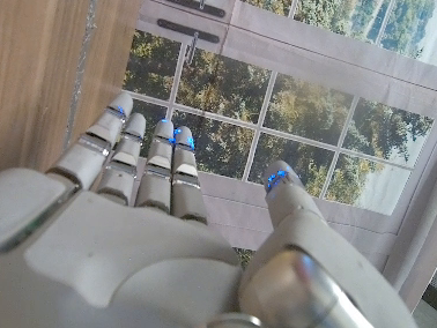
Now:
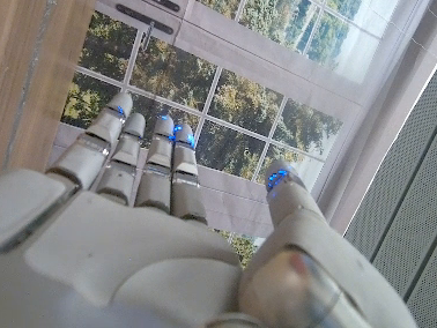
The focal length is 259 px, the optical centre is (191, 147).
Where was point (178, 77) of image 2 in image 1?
[228, 89]
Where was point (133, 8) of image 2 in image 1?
[175, 21]
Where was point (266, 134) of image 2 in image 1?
[334, 143]
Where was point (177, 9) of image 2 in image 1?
[222, 15]
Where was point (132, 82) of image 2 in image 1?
[178, 100]
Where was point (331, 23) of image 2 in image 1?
[410, 2]
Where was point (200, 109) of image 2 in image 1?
[254, 121]
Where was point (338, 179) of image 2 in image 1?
[431, 189]
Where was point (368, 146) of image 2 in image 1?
out of view
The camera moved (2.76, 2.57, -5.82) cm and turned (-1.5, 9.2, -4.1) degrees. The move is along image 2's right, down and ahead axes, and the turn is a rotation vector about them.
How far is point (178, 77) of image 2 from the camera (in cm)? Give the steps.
Match in image 1: (228, 89)
Lens distortion: small, but non-square pixels can throw off triangulation
Estimated depth ≈ 59.7 cm
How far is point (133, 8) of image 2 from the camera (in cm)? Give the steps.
Match in image 1: (175, 21)
Lens distortion: small, but non-square pixels can throw off triangulation
Estimated depth ≈ 54.2 cm
